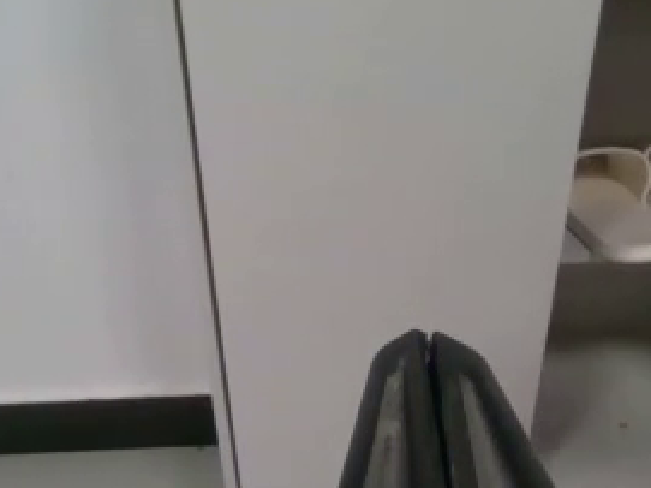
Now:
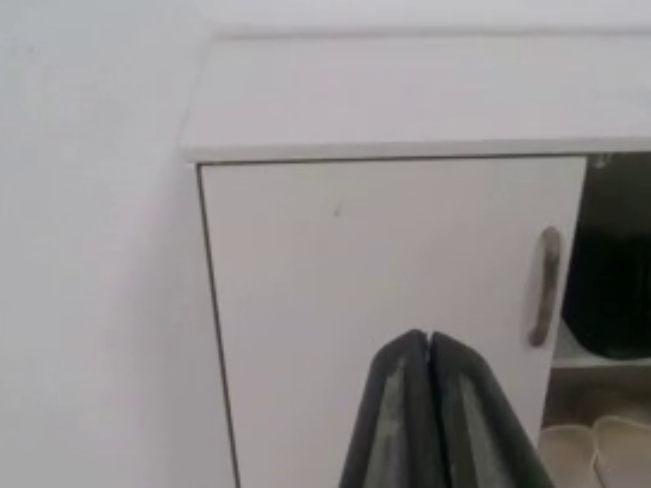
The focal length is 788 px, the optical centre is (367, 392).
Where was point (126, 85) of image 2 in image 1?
out of view
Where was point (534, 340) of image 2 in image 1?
out of view
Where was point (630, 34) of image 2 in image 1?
out of view
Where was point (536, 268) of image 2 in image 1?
out of view
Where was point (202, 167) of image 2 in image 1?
out of view
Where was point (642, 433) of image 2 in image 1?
out of view
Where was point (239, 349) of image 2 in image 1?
out of view
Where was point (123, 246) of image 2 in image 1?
out of view
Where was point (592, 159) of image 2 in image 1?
out of view
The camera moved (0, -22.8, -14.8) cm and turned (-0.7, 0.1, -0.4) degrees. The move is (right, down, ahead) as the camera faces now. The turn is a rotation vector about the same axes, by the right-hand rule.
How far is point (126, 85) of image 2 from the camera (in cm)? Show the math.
In image 1: out of view, so can't triangulate
Depth by eye ~ 63.6 cm
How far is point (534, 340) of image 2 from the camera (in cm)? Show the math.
In image 1: out of view, so can't triangulate
Depth by eye ~ 52.9 cm
